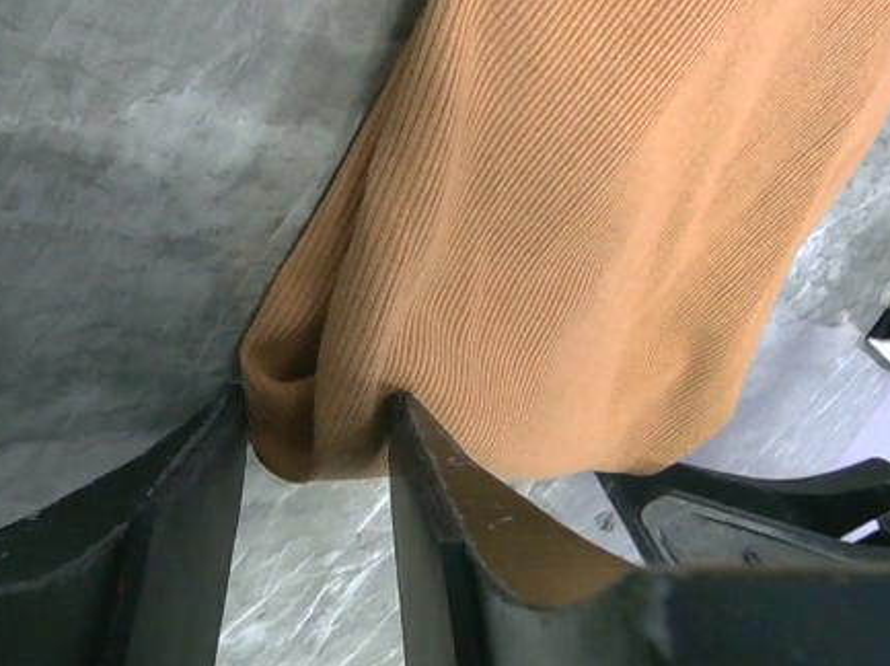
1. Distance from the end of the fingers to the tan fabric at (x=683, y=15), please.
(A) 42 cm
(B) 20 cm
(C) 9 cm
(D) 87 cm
C
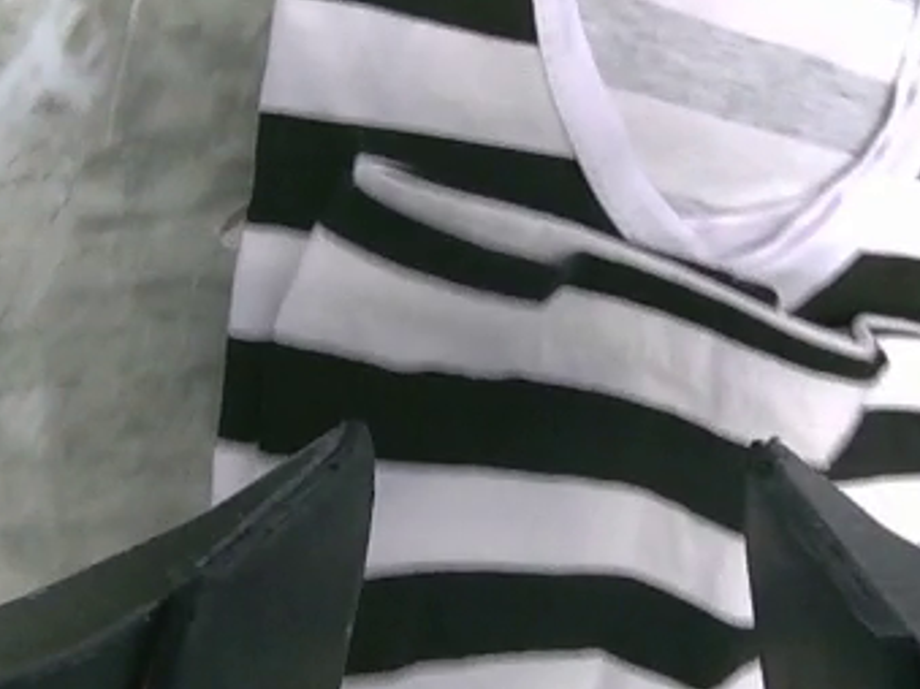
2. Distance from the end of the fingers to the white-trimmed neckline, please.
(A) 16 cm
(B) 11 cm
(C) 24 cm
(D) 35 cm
B
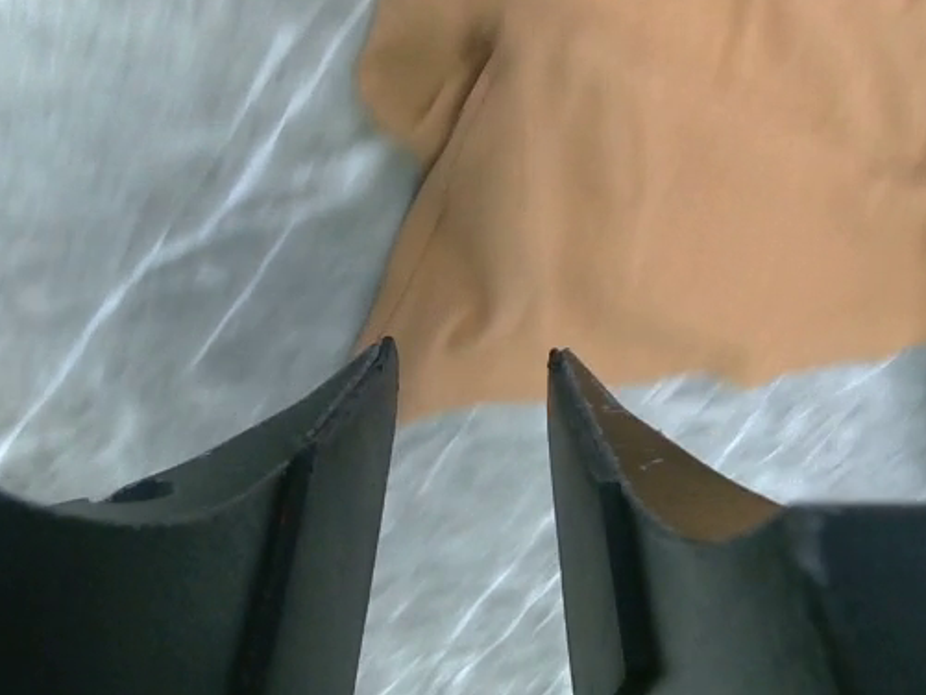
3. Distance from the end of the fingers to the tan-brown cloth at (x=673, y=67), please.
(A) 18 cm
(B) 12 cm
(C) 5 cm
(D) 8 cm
A
